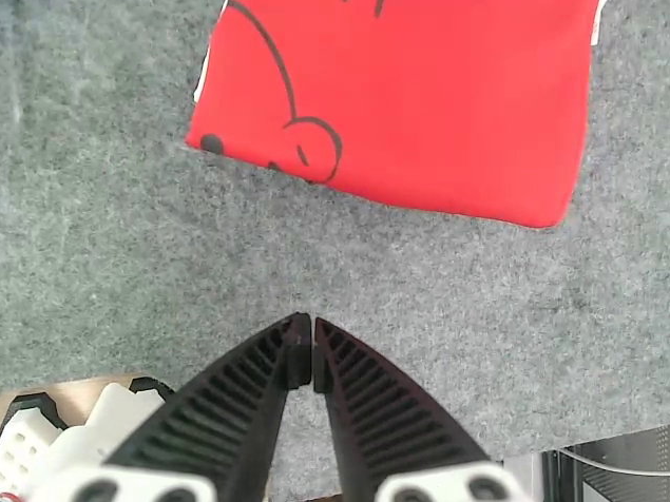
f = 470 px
Comparing how far the surface at (322, 124) and the surface at (214, 204) are from the camera, the farther is the surface at (214, 204).
Measured from the camera, the surface at (238, 55) is 7in away.
As for the red shirt located at (409, 93) and the surface at (129, 295), the farther away is the surface at (129, 295).
